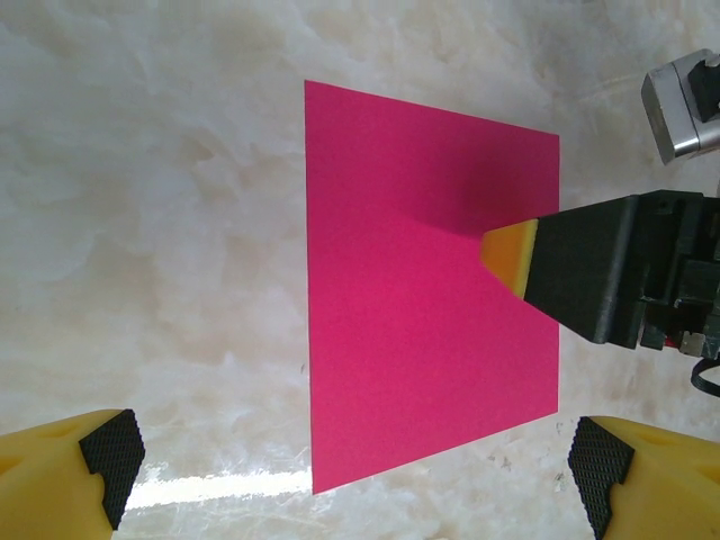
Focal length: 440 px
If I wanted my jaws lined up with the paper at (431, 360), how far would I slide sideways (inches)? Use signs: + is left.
-1.6
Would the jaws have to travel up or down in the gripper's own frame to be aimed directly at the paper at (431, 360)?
down
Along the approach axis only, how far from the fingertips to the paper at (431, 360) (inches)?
5.0
